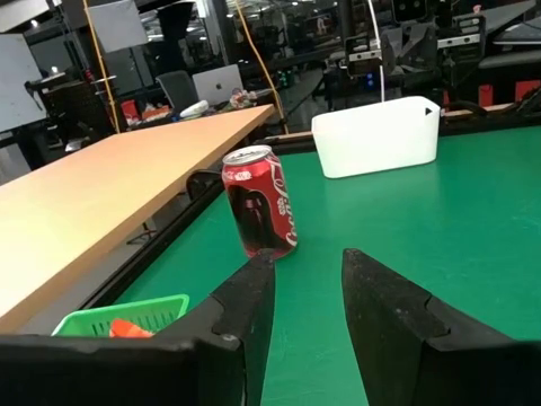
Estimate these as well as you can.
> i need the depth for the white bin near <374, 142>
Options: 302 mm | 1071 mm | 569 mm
569 mm
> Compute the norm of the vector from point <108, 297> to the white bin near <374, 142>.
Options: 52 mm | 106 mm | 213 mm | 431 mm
431 mm
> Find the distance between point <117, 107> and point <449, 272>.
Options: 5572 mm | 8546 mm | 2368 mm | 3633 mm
2368 mm
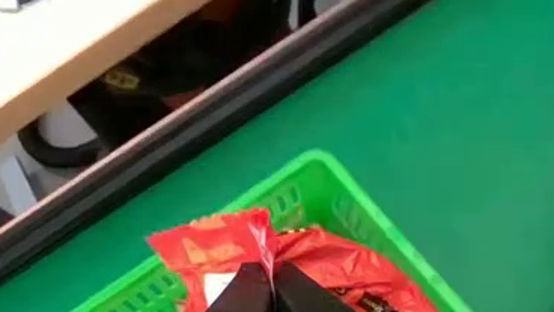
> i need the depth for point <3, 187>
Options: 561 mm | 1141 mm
1141 mm
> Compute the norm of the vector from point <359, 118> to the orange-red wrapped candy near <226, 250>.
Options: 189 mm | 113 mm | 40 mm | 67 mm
189 mm
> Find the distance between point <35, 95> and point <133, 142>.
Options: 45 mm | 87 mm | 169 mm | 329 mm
87 mm
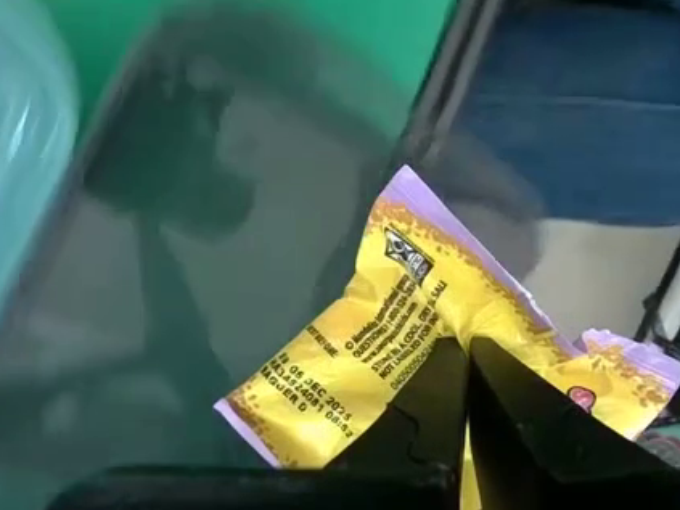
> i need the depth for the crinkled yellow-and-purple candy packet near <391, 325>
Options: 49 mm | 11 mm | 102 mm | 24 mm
102 mm
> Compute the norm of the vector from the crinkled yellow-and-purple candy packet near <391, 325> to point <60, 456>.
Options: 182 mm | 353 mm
182 mm
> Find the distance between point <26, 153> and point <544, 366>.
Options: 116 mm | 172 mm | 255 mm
172 mm
